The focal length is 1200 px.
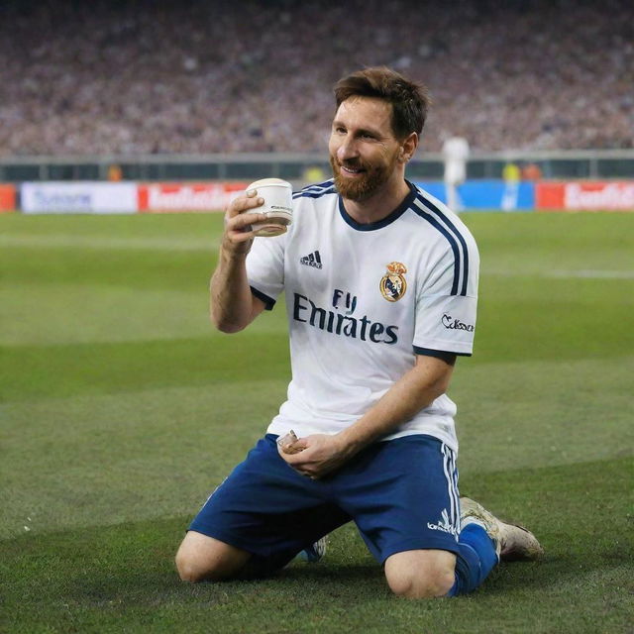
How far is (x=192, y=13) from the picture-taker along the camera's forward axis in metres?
43.4

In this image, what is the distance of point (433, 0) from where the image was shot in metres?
42.2

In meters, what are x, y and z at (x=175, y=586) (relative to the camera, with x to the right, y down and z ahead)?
(-0.49, 0.93, 4.14)

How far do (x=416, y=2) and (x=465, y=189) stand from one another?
45.2 ft

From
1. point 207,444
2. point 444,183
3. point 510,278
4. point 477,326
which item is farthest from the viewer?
point 444,183

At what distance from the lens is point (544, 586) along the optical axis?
4.05m

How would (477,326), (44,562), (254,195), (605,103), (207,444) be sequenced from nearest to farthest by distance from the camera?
(254,195), (44,562), (207,444), (477,326), (605,103)

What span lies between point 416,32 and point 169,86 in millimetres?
8831

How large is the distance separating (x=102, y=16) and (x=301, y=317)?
4121 centimetres

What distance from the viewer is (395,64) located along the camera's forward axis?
41094 mm

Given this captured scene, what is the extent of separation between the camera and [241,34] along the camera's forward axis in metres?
42.9

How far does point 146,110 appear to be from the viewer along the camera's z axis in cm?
4078

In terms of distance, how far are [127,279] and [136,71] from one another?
91.9 feet

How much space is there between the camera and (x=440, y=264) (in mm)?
4184

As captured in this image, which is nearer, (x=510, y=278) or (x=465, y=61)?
(x=510, y=278)

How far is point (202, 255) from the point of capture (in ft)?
61.6

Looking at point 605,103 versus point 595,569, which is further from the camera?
point 605,103

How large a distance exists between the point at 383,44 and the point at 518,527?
3881cm

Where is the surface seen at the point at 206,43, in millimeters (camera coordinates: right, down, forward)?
(-3937, -9763, 42719)

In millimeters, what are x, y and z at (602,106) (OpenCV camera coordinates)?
(9144, -6735, 38344)

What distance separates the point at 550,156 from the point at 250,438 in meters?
25.3

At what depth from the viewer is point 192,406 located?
7828 mm

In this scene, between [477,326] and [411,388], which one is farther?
[477,326]
